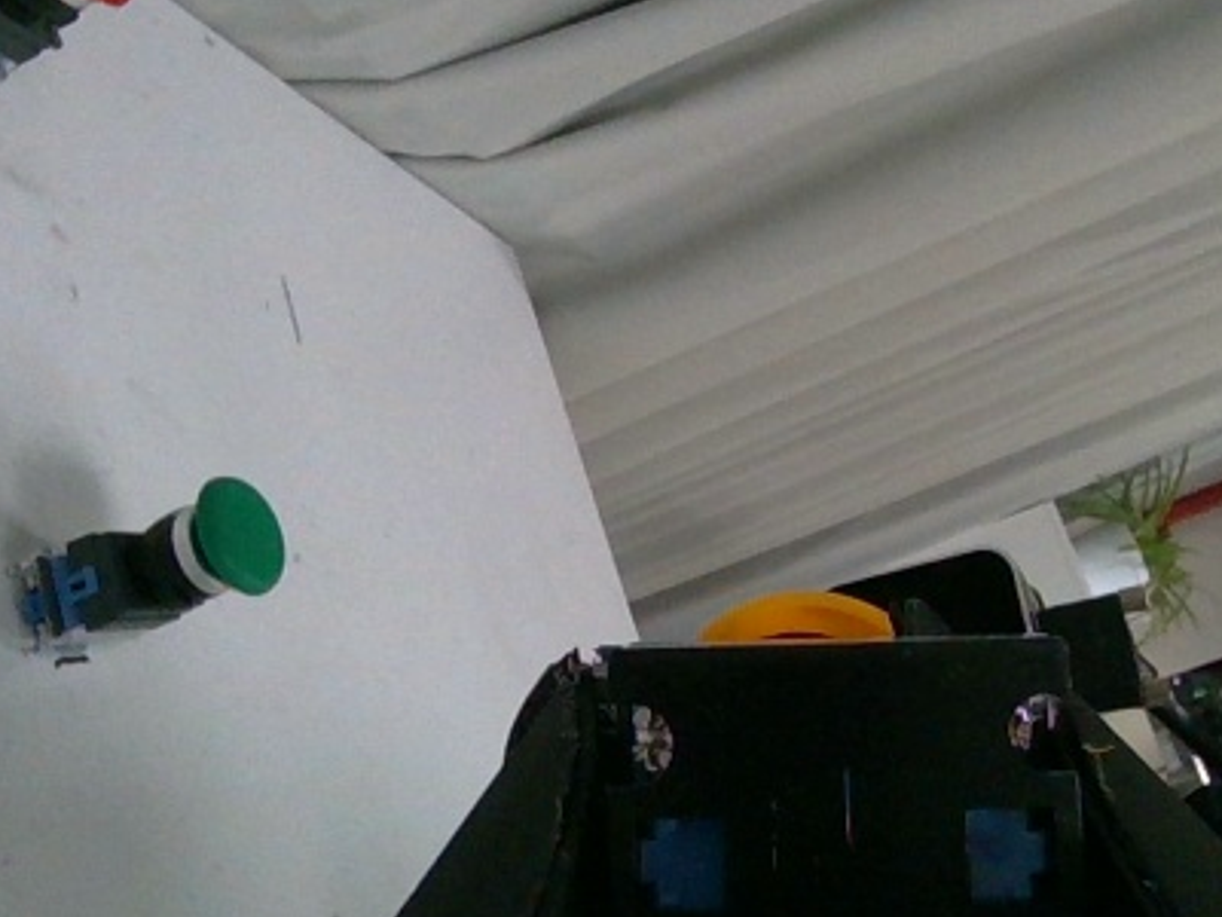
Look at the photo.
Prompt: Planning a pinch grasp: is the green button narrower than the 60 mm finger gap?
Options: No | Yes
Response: Yes

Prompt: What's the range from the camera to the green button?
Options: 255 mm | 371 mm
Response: 371 mm

